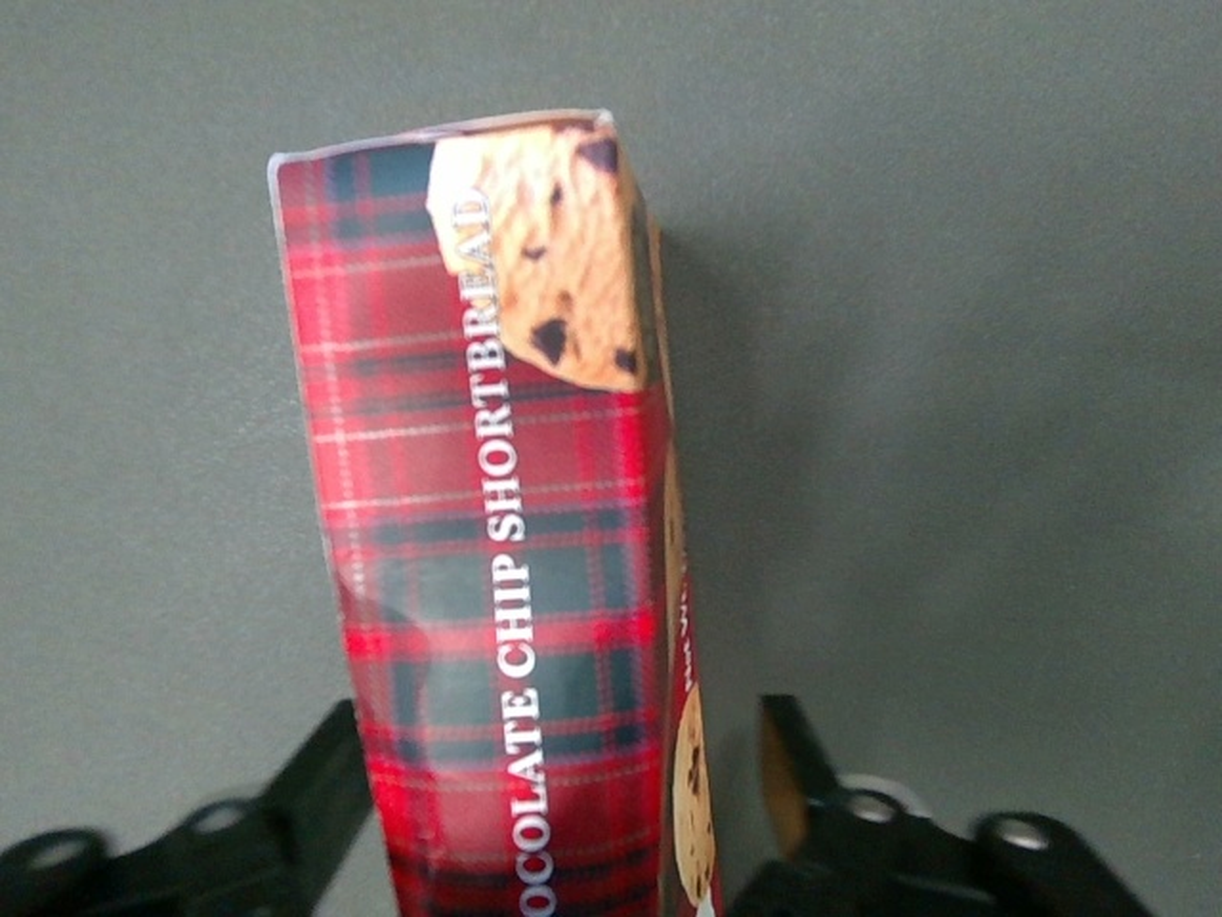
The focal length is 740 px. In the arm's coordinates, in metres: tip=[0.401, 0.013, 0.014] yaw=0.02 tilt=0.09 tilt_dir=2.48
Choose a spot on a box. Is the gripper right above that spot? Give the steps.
Box: at (505, 535)
Where the gripper would land: (570, 678)
Offset right in the picture ≈ 0.005 m, after correcting for the viewing angle (in raw pixels, the point is left of the landing spot)
Offset up in the picture ≈ 0.053 m
Picture right, in the arm's axes = (cos(yaw), sin(yaw)) = (cos(0.02), sin(0.02)) = (1.000, 0.020)
Picture up, in the arm's axes = (-sin(yaw), cos(yaw)) = (-0.020, 1.000)
Move = offset right · picture right + offset up · picture up = 0.005 · (1.000, 0.020) + 0.053 · (-0.020, 1.000) = (0.004, 0.053) m
Target = tip + move = (0.401, 0.013) + (0.004, 0.053) = (0.405, 0.066) m
Length of the move = √(0.004² + 0.053²) = 0.053 m
Lined up (within 0.02 m)? 0.053 ≥ 0.02, so no
